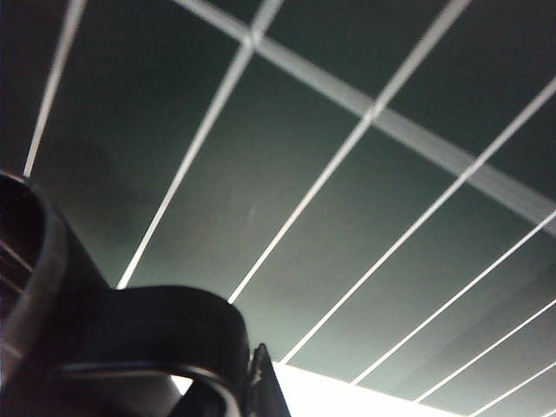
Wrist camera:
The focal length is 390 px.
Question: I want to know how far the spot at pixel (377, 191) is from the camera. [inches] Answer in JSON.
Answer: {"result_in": 9.9}

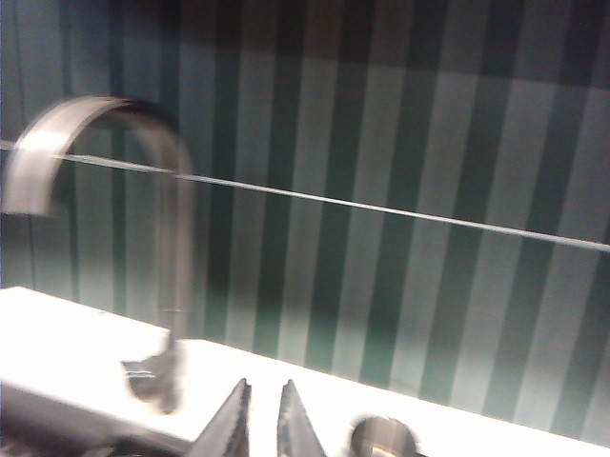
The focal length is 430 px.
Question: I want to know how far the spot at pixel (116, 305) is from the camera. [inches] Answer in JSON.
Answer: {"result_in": 26.1}

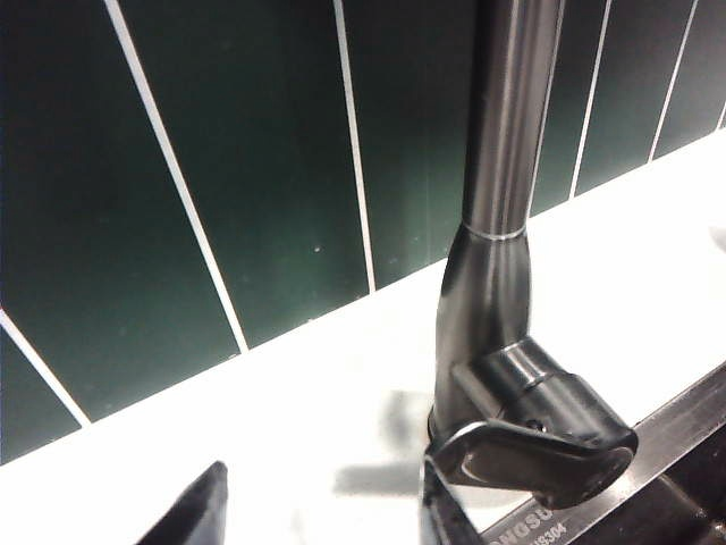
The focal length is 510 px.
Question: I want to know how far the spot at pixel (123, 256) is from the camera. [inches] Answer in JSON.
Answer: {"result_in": 8.2}

